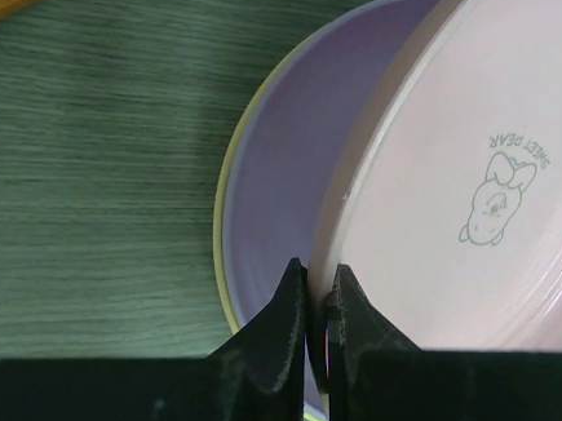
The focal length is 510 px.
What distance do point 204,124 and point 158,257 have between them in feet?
0.203

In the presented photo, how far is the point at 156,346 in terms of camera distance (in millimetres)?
231

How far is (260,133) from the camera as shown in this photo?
0.190 metres

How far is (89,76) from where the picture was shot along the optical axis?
21.3cm

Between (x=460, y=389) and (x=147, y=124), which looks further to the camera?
(x=147, y=124)

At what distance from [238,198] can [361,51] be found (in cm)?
7.6

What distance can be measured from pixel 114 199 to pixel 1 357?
0.251 ft

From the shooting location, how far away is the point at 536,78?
0.166 metres

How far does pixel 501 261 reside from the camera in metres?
0.200

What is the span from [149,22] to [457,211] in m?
0.148

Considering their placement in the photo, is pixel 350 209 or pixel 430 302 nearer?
pixel 350 209

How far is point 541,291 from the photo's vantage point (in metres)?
0.220

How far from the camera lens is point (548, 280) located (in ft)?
0.720

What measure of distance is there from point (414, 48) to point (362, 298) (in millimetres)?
57

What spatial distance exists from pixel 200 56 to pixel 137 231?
81mm

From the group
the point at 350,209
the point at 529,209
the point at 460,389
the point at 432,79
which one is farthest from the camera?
the point at 529,209

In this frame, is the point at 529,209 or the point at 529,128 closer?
the point at 529,128

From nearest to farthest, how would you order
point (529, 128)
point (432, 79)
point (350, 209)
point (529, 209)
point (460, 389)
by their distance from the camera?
1. point (460, 389)
2. point (350, 209)
3. point (432, 79)
4. point (529, 128)
5. point (529, 209)

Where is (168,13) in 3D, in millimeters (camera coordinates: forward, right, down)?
(219, -47, -83)

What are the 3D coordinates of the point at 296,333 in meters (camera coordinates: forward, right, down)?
(0.094, 0.003, 0.023)

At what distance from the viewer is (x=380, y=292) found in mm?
168

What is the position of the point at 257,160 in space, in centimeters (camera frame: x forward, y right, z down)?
(19.1, -0.8, -1.9)

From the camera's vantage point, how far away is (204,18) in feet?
0.733
